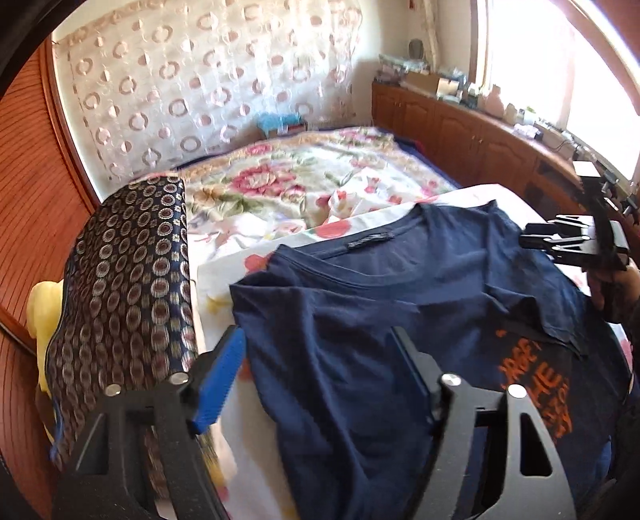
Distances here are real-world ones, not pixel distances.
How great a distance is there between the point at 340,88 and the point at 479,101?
1.05m

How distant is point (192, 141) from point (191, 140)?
0.02 m

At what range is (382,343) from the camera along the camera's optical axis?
0.19 m

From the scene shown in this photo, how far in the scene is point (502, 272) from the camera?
230mm

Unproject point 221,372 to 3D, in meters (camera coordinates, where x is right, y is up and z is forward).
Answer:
(-0.034, -0.039, 0.082)

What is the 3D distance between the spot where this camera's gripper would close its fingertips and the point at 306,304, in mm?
75

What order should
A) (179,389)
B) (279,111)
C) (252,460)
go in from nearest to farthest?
(179,389) → (252,460) → (279,111)

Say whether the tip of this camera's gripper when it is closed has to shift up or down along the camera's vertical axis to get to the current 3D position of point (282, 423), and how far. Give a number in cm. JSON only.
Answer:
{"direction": "down", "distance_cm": 7.0}

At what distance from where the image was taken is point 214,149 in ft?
5.20

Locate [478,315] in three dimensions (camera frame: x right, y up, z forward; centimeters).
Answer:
(14.2, -4.0, 17.6)

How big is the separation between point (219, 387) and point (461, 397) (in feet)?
0.27

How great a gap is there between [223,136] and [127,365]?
183.8 cm

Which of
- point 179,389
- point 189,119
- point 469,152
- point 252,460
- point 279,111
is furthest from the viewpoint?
point 279,111

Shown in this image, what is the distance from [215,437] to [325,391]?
0.09 m

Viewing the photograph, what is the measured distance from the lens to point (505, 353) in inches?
6.73

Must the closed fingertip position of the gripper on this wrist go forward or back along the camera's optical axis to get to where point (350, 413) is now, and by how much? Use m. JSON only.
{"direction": "forward", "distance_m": 0.022}

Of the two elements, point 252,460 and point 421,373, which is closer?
point 421,373

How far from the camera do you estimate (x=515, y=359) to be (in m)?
0.16

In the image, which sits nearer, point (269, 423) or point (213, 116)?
point (269, 423)

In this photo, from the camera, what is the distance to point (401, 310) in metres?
0.20

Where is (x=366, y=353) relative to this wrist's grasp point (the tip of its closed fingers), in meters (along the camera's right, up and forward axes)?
(0.042, -0.032, 0.054)

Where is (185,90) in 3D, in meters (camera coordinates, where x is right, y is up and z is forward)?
(-0.866, 1.203, 1.176)

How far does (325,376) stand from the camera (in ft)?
0.57

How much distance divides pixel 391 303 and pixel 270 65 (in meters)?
1.85

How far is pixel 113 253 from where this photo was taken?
16.5cm

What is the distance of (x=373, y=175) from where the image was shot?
88.5 cm
